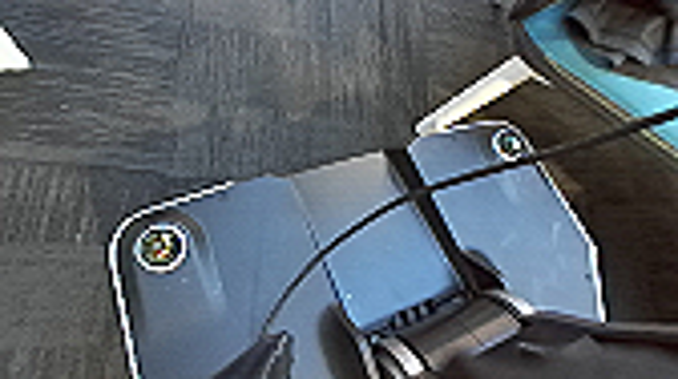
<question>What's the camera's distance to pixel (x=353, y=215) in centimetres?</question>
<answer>About 50.1 cm.</answer>
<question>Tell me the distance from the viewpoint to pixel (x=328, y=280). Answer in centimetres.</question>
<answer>About 46.9 cm.</answer>
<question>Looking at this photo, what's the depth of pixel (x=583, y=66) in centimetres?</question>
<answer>About 53.6 cm.</answer>
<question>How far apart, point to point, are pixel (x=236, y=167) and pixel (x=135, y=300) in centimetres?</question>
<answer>About 37.3 cm.</answer>
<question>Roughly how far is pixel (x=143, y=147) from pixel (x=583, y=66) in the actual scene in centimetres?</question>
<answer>About 77.4 cm.</answer>
